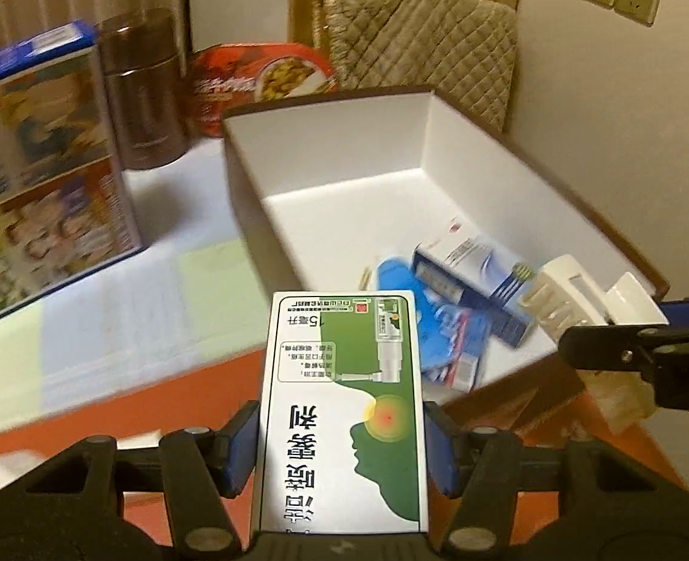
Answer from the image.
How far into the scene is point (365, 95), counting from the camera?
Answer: Somewhere near 452 millimeters.
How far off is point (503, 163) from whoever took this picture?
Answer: That's 407 millimeters.
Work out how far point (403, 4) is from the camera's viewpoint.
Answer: Depth: 624 millimeters.
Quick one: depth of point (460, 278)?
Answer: Approximately 369 millimeters.
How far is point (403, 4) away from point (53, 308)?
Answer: It comes to 651 millimeters.
